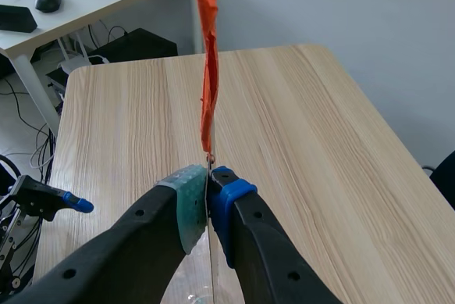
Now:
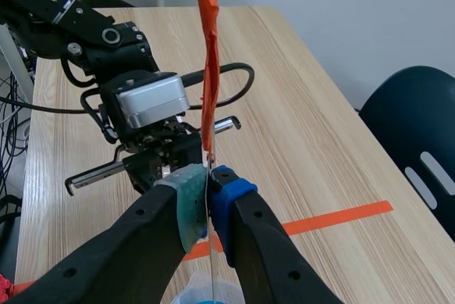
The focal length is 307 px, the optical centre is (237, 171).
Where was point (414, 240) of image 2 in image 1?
out of view
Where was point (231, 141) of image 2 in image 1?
hidden
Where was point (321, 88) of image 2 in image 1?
[387, 154]
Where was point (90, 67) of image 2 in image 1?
moved
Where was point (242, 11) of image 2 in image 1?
[286, 52]
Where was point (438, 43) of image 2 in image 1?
out of view
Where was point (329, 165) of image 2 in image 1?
[407, 273]
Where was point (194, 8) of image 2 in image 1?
[232, 53]
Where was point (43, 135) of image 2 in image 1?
[54, 232]
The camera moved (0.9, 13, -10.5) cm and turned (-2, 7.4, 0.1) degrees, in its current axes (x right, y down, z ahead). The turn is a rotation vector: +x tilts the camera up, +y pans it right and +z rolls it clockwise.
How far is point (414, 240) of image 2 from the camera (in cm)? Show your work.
In image 1: out of view, so can't triangulate
Depth by eye ≈ 45.9 cm
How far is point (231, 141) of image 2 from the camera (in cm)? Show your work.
In image 1: hidden, so can't triangulate
Depth by eye ≈ 53.5 cm
